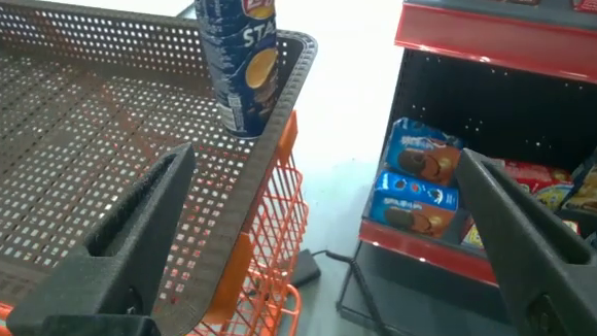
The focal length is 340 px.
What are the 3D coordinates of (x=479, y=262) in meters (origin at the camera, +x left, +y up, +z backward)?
(-0.333, -0.174, -0.611)

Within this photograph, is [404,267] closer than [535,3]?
No

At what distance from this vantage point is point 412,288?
1.02 m

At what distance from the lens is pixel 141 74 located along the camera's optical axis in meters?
0.48

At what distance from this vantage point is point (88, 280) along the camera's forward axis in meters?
0.07

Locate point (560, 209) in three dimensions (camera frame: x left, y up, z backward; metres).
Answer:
(-0.529, -0.084, -0.669)

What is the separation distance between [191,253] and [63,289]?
0.25 meters

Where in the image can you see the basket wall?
(277, 101)

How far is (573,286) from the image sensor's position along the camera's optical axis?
73 millimetres

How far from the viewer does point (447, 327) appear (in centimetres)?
95.4

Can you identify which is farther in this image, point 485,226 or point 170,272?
point 170,272

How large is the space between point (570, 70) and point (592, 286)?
31.8 centimetres

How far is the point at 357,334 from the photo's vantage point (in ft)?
3.27

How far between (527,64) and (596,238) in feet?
1.39

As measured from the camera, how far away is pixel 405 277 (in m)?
1.05

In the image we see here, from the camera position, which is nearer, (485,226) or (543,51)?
(485,226)

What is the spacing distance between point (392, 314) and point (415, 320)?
0.07m

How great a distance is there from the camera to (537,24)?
0.30m
